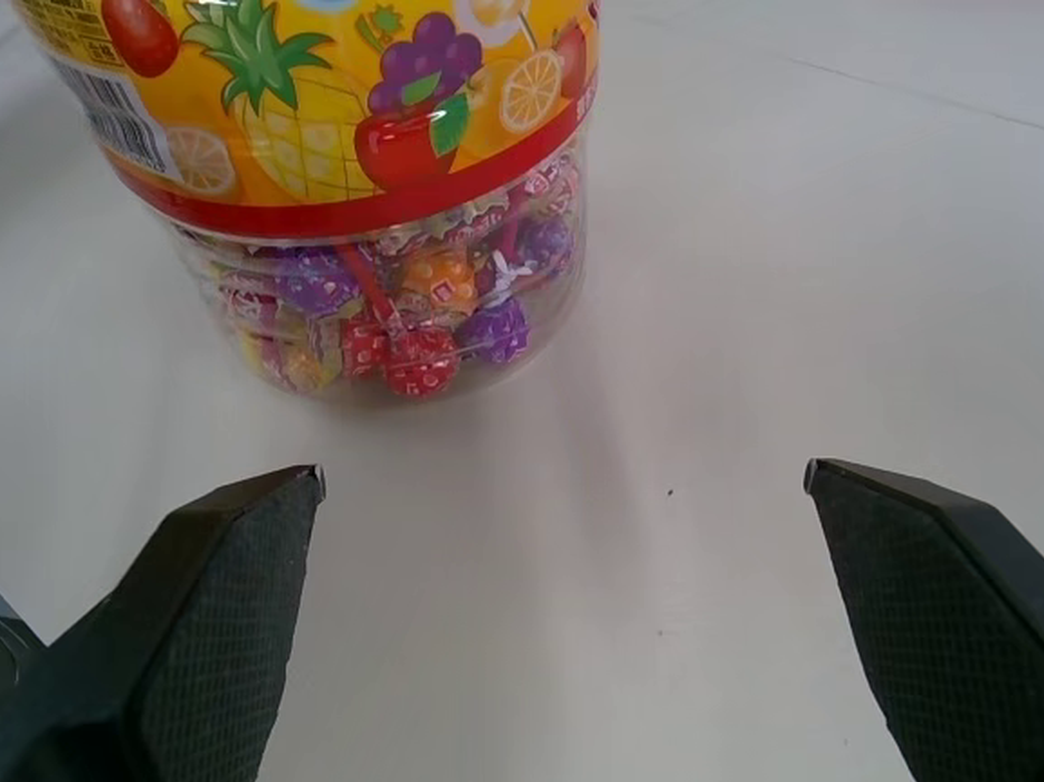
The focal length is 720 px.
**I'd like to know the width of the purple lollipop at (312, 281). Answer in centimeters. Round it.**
2 cm.

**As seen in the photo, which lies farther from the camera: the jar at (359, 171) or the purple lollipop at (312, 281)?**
The purple lollipop.

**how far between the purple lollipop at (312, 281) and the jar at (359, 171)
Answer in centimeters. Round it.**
4 cm.

